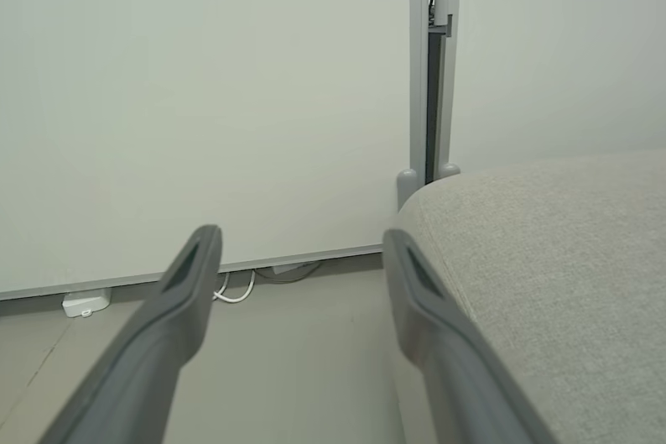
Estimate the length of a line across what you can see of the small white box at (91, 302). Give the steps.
Real size ≈ 9.6 cm
Opposite edges: (63, 306), (109, 301)
Size in the image = √((109 − 63)² + (306 − 301)²) = 46 px
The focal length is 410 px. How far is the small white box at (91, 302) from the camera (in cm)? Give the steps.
Depth = focal length × real size / size in the image = 410 × 9.6 / 46 = 85.6 cm
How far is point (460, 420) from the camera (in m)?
0.06
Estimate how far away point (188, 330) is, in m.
0.08
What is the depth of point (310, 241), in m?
0.84
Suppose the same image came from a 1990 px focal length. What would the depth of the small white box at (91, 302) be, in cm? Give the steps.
Depth = focal length × real size / size in the image = 1990 × 9.6 / 46 = 415.3 cm
